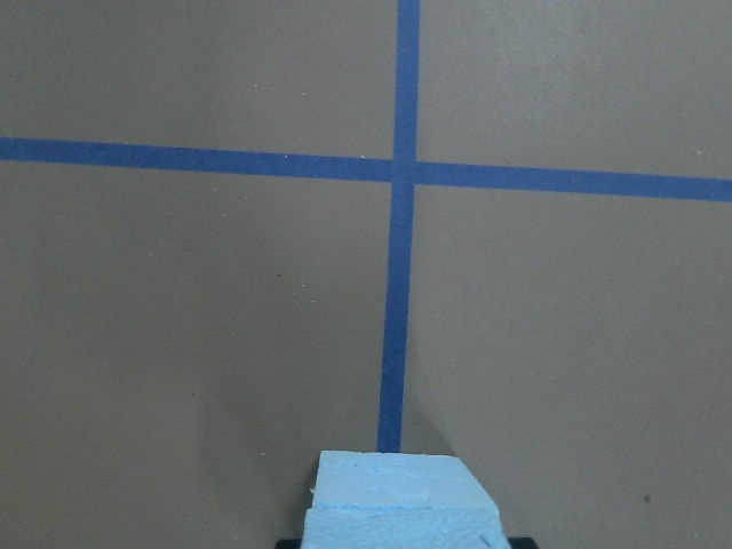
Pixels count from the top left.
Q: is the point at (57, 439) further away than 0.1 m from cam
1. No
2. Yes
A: 2. Yes
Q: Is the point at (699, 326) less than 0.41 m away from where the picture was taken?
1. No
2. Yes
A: 2. Yes
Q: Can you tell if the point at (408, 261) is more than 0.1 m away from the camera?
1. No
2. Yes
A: 2. Yes
